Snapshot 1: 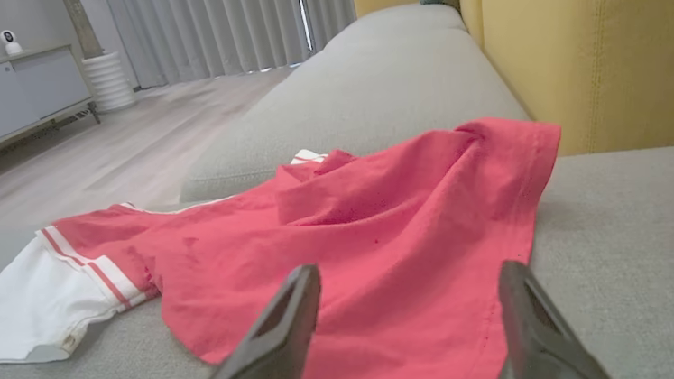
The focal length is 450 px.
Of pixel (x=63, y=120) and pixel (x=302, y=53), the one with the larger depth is pixel (x=302, y=53).
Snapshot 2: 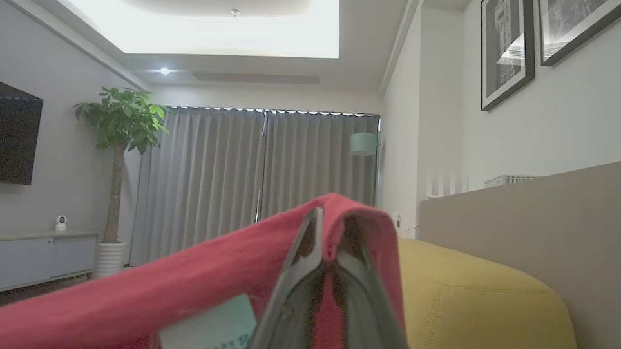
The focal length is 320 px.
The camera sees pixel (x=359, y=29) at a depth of 280 cm.
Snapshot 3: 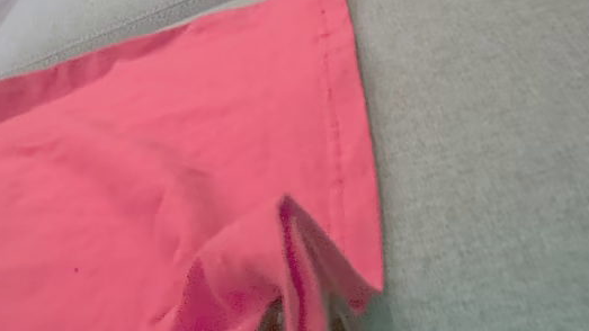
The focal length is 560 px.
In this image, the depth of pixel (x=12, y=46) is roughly 64 cm.
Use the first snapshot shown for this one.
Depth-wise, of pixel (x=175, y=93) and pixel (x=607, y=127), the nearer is pixel (x=607, y=127).
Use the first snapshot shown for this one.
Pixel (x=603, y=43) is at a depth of 47 cm.
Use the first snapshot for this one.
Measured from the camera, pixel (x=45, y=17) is 335 cm away.
